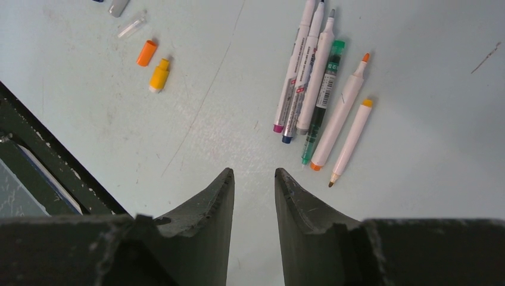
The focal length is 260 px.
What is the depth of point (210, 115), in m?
0.289
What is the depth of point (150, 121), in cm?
32.5
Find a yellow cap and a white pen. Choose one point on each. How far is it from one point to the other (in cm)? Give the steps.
Yellow cap: at (160, 75), depth ≈ 29.3 cm
White pen: at (365, 107), depth ≈ 21.9 cm
Offset across the image ≈ 20.8 cm
Depth offset = 29.3 − 21.9 = 7.4 cm
Total distance = √(offset across the image² + depth offset²) = √(20.8² + 7.4²) = 22.1 cm
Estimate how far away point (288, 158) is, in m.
0.263
